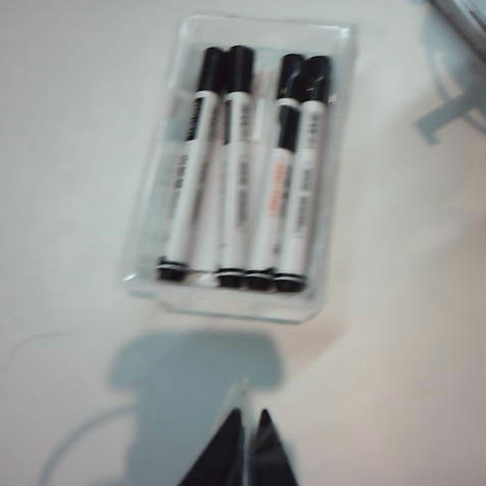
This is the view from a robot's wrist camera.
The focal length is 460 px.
lateral correction for the marker at x=194, y=161: Left.
jaw tips to the marker at x=194, y=161 forward along the gripper's axis: 18 cm.
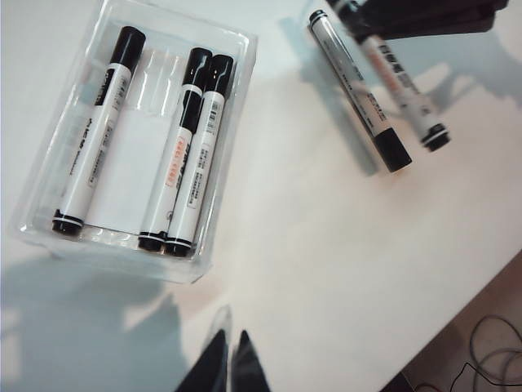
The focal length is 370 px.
lateral correction for the marker at x=84, y=173: Left.
jaw tips to the marker at x=84, y=173 forward along the gripper's axis: 13 cm.
